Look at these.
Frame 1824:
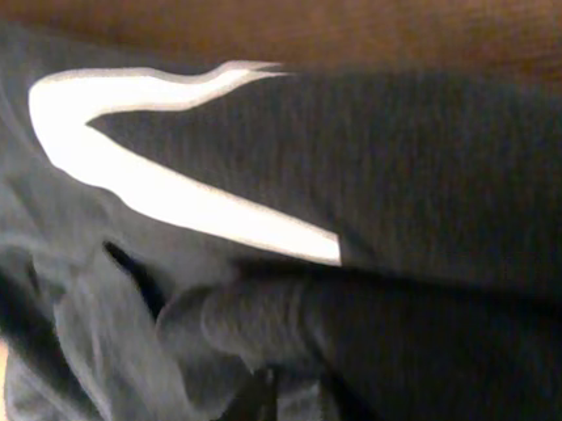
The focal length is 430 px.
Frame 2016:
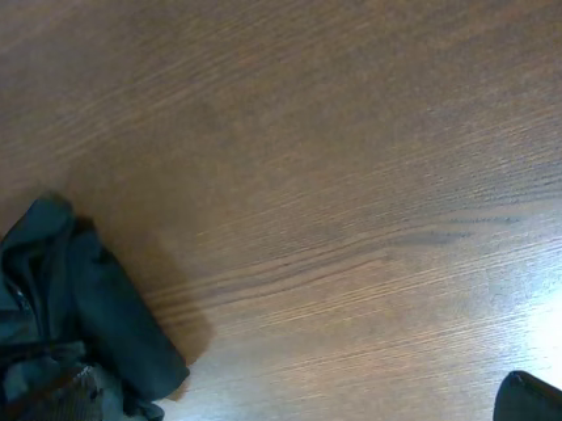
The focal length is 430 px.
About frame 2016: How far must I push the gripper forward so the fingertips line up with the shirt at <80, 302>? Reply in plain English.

Along the gripper's pointing direction, the shirt at <80, 302> lies ahead of the fingertips by 9 inches.

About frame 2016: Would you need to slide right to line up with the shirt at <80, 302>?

no

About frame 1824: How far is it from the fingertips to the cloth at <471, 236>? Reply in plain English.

The gap from the gripper tips to the cloth at <471, 236> is around 2 inches.

